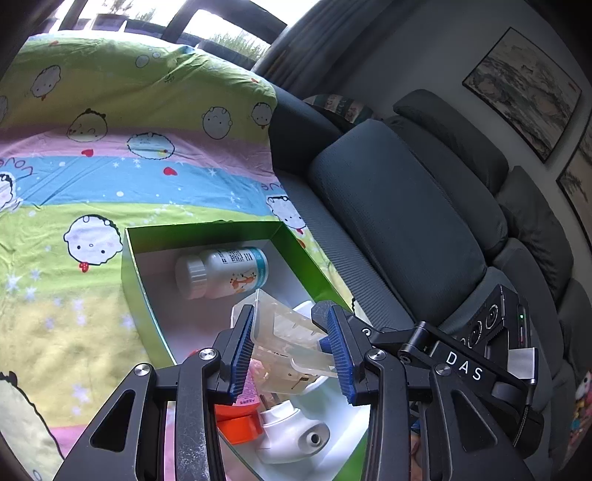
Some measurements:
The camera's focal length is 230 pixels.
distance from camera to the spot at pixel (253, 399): 153mm
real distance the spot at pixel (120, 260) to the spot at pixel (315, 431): 249mm
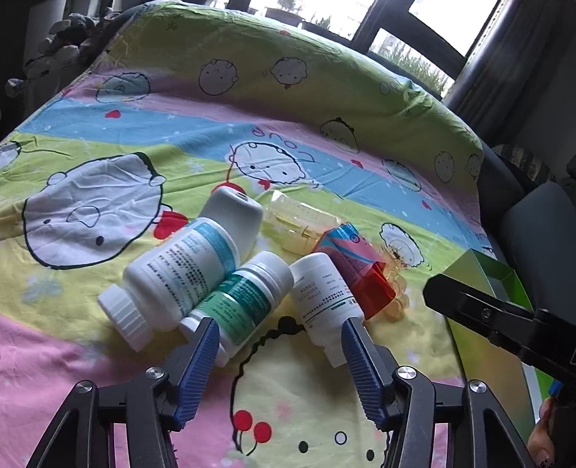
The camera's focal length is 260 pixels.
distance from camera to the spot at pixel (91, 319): 135mm
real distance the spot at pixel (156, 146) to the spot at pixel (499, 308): 340mm
